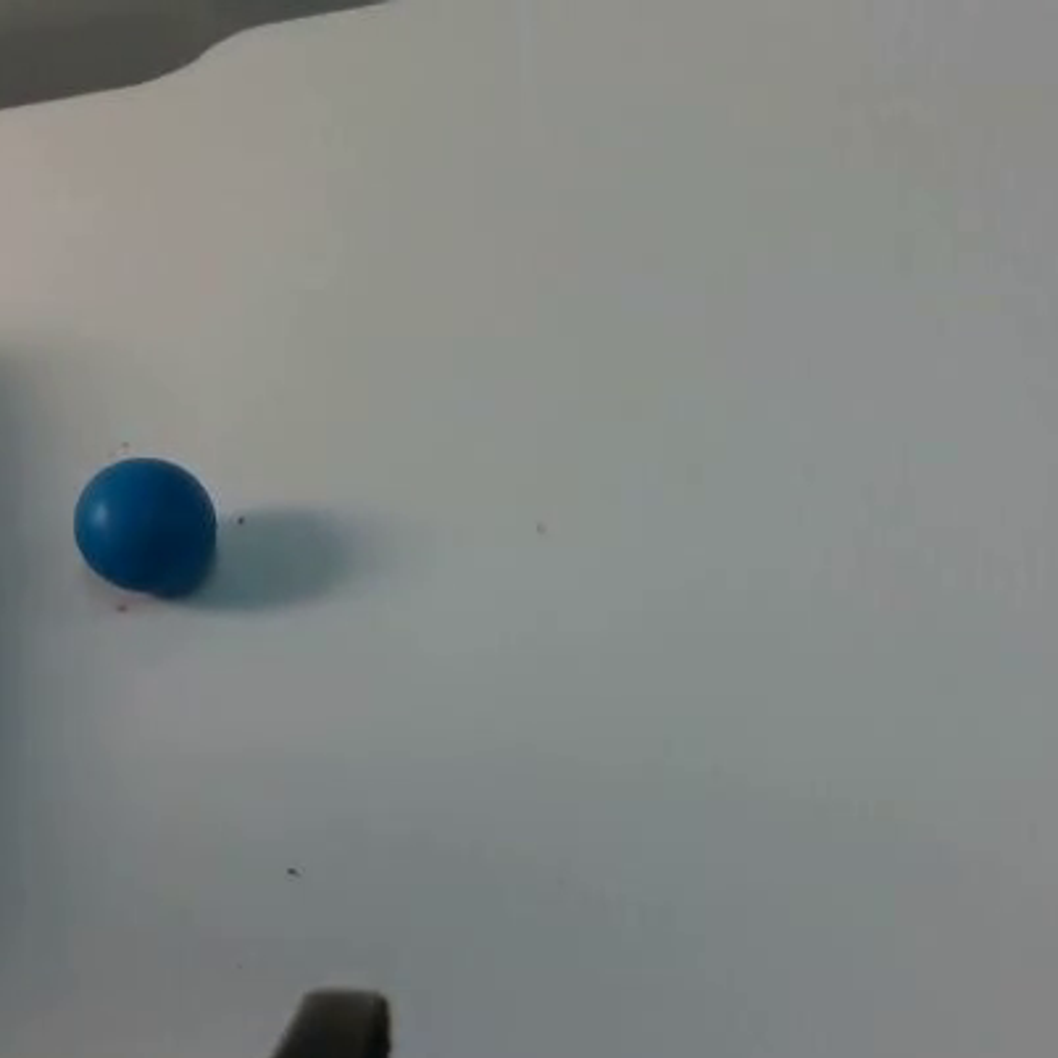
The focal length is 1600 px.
**open gripper how much for the ball in millimeters? Reply in plain English.**
That'd be about 43 millimetres.

**The ball is how far from the camera in millimeters? Reply in plain English.**
Somewhere near 480 millimetres.

